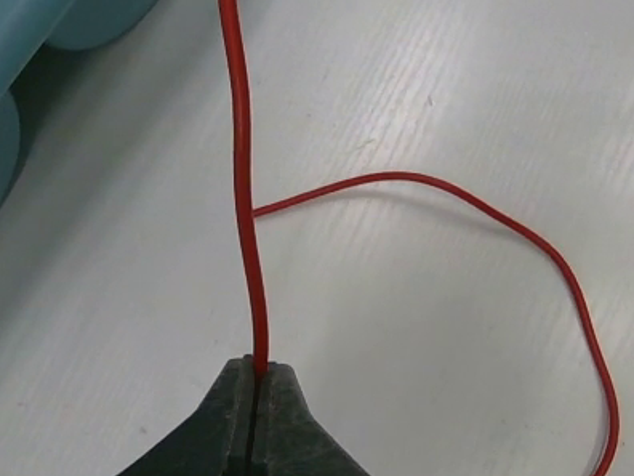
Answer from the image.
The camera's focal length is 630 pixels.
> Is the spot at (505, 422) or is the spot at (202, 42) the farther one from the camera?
the spot at (202, 42)
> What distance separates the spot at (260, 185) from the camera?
255 mm
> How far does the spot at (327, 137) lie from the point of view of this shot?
258 mm
